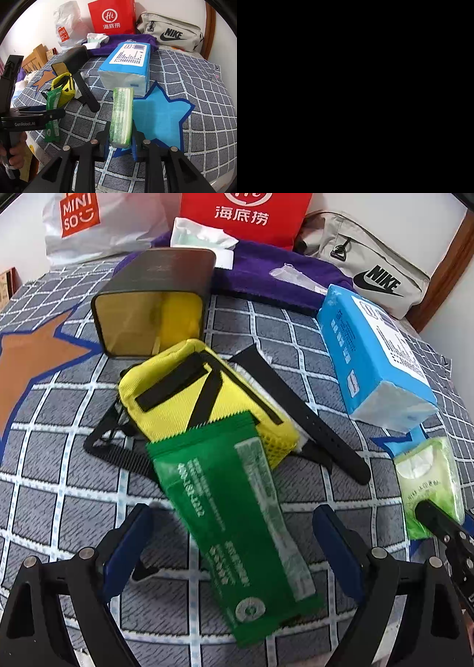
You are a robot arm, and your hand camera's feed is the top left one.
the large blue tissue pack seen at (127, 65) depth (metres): 0.152
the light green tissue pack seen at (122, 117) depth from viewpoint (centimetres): 9.8
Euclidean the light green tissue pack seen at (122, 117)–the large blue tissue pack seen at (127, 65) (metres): 0.097
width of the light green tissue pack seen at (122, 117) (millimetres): 23
